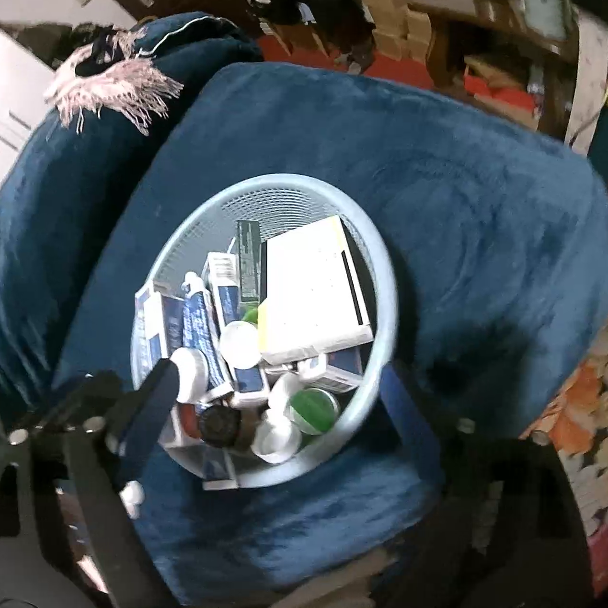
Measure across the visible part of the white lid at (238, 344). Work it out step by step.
Physical span ≈ 3.3 cm
Opposite edges: (236, 320), (242, 369)
Apparent span = √((242 - 236)² + (369 - 320)²) = 49 px
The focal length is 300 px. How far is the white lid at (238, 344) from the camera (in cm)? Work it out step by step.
Distance from the camera = focal length · physical span / apparent span = 300 · 3.3 / 49 = 20.2 cm
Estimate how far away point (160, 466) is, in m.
0.300
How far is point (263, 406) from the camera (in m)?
0.186
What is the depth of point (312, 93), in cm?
38.8
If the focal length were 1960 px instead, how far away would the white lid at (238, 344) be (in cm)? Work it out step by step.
Distance from the camera = focal length · physical span / apparent span = 1960 · 3.3 / 49 = 132.0 cm
